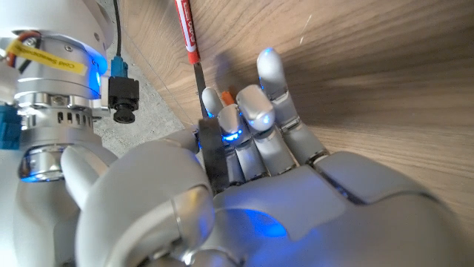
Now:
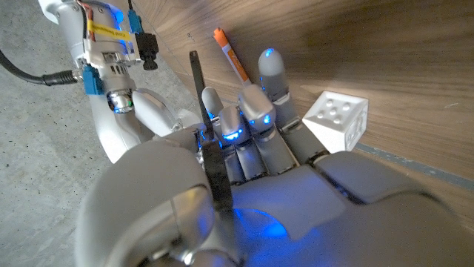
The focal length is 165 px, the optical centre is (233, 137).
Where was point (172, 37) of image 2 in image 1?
[181, 93]
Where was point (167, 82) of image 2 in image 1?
[173, 131]
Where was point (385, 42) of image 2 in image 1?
[410, 120]
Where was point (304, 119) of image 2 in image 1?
hidden
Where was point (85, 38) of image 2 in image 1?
moved
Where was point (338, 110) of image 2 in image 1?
hidden
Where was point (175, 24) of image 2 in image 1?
[185, 84]
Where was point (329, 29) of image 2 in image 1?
[342, 102]
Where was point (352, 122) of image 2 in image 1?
hidden
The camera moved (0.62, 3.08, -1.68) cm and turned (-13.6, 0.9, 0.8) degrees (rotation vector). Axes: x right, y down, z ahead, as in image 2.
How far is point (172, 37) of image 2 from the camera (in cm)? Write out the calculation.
Match in image 1: (181, 93)
Lens distortion: small, but non-square pixels can throw off triangulation
Depth ≈ 50.8 cm
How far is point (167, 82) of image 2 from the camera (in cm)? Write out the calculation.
Match in image 1: (173, 131)
Lens distortion: small
Without the rotation = (173, 131) rotated by (13.6, -0.9, -0.8) degrees = (167, 91)
Disparity in y = 91 − 82 = 9 px, too small to triangulate
Depth ≈ 88.3 cm
